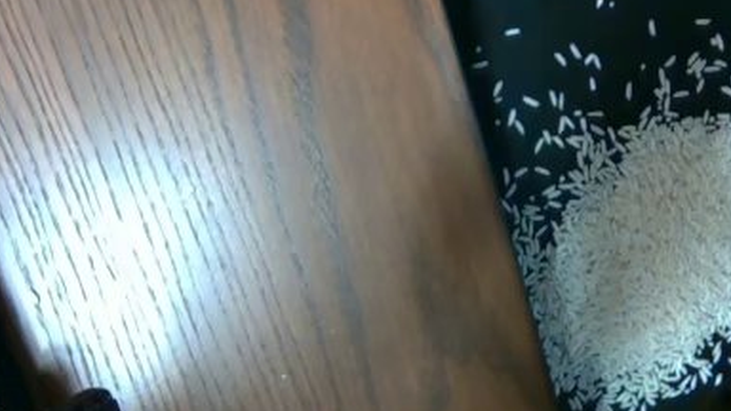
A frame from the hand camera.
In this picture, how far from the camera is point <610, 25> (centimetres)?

About 24.3 cm.

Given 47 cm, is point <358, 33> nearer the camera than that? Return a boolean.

True

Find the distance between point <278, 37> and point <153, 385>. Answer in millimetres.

I get 149 mm.

